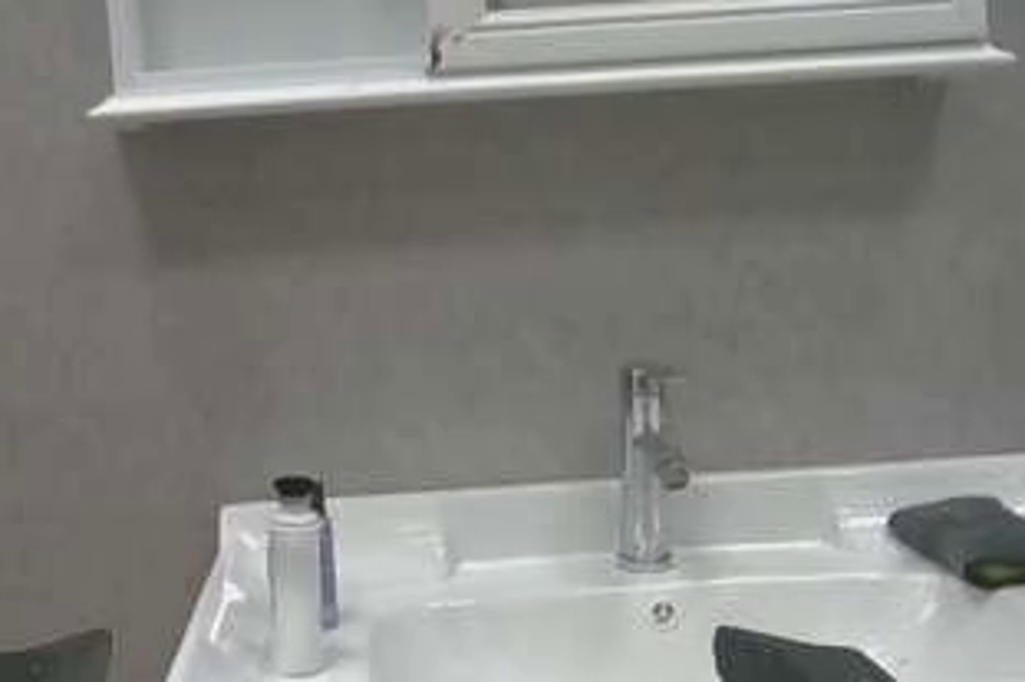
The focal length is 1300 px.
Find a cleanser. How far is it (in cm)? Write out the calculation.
Location: (294, 588)
Edges: (296, 479), (296, 677)
Size in pixels = 677 - 479 = 198 px
True size ≈ 14.7 cm
Distance from the camera = focal length × true size / size in pixels = 1300 × 14.7 / 198 = 96.5 cm
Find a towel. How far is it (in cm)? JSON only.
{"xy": [987, 535], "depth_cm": 109.4}
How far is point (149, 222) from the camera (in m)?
1.20
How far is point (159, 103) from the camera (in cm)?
109.5
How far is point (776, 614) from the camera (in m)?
1.08
